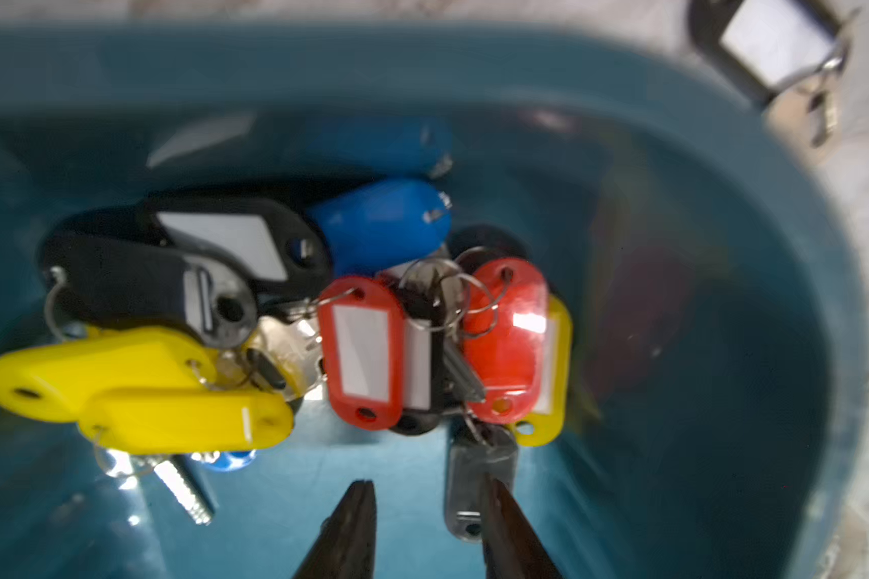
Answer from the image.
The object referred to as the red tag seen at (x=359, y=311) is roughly 38 mm long.
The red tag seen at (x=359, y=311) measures 19 mm across.
